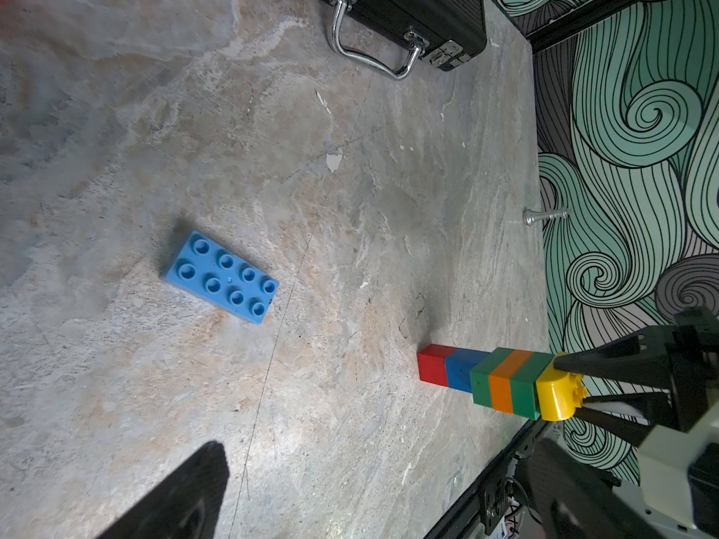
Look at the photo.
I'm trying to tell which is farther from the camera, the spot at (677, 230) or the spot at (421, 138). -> the spot at (677, 230)
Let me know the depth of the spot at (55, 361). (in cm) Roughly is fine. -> 17 centimetres
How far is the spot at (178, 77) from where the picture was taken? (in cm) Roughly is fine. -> 21 centimetres
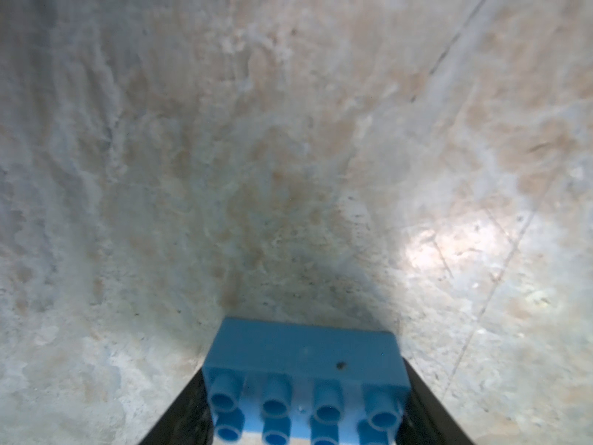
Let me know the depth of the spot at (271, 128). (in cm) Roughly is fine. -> 7 centimetres
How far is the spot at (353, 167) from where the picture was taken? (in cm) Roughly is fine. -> 7 centimetres
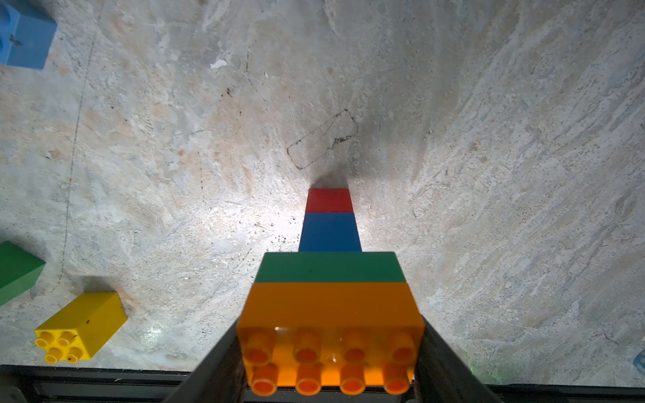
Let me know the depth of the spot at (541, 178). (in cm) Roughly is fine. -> 18 centimetres
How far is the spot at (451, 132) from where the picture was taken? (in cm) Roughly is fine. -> 17 centimetres
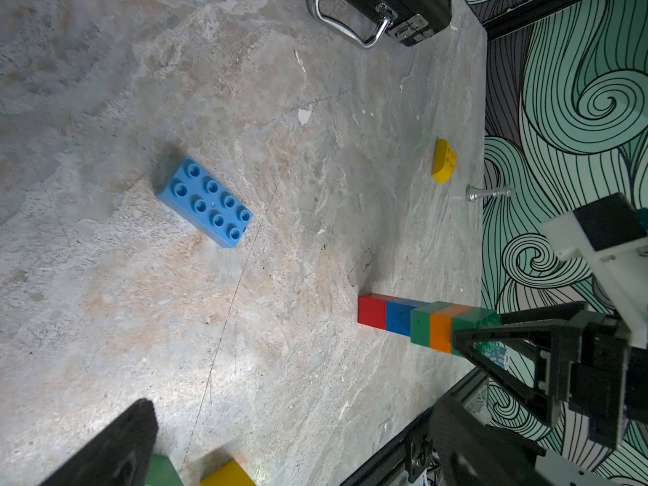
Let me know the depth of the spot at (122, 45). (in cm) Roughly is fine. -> 17 centimetres
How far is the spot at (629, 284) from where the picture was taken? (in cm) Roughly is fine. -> 21 centimetres
